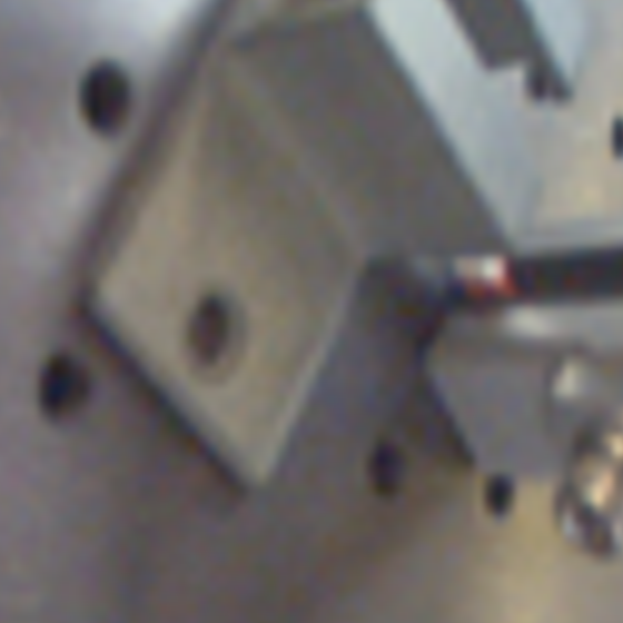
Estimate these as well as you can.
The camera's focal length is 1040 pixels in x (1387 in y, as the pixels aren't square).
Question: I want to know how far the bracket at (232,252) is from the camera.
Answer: 121 millimeters

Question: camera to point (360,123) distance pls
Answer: 115 millimeters

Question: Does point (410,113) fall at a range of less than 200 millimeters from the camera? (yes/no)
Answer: yes

